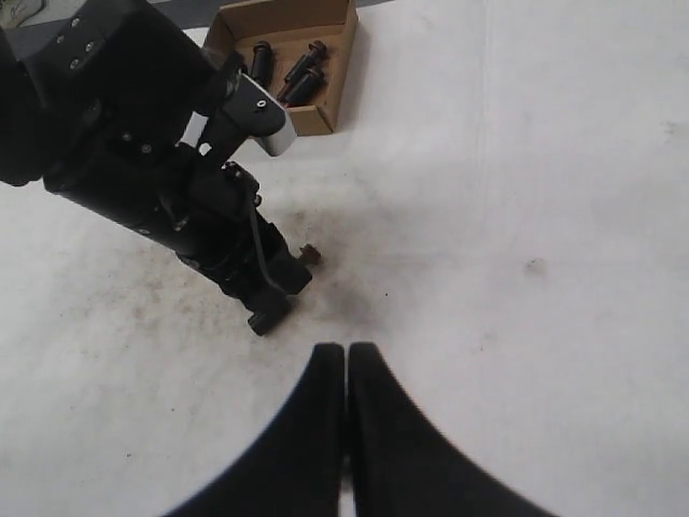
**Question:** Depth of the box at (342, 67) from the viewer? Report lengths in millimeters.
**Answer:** It's about 520 millimetres away.

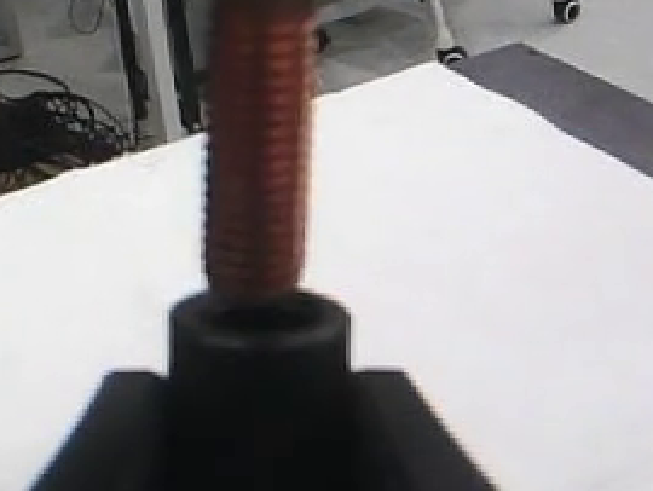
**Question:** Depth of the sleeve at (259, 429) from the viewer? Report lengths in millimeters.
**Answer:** It's about 106 millimetres away.

